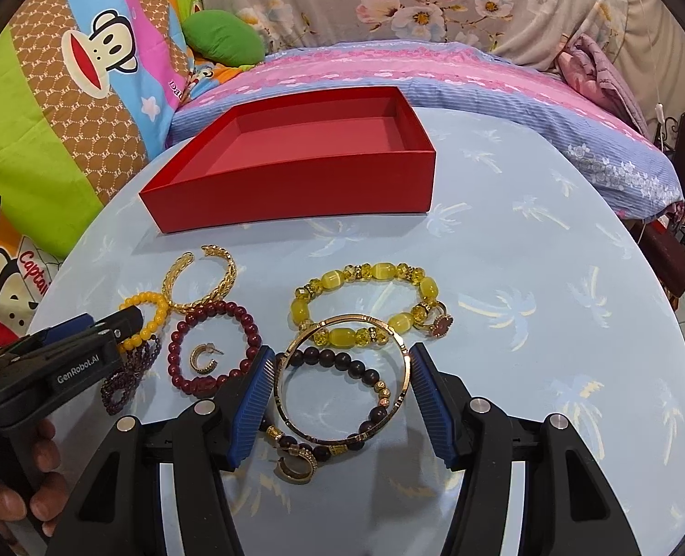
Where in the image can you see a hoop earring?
(201, 358)

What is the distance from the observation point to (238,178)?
18.5 centimetres

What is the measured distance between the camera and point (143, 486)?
0.043 meters

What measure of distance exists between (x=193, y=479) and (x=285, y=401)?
0.084 metres

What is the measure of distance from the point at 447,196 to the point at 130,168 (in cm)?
49.0

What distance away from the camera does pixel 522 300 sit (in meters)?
0.148

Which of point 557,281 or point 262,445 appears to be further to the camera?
point 557,281

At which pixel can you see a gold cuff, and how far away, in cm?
(228, 276), 17.9 cm

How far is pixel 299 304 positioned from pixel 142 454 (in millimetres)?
116

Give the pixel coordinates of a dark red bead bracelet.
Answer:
(248, 334)

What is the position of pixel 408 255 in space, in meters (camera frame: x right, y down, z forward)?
(0.043, -0.015, 0.180)

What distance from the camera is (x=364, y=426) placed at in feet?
0.374

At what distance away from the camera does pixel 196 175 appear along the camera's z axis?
0.268 m

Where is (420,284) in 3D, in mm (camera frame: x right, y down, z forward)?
(45, 4, 159)

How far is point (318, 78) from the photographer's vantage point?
469mm

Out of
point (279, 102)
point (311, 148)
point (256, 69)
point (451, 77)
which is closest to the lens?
point (311, 148)

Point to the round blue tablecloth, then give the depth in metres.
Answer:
(547,271), 0.158 metres

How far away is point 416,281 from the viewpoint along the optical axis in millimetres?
164

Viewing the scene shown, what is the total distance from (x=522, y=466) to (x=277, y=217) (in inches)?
8.97

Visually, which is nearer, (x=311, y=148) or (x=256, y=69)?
(x=311, y=148)

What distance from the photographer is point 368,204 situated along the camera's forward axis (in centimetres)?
20.1

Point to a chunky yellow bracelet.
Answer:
(368, 271)

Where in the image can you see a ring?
[440, 326]
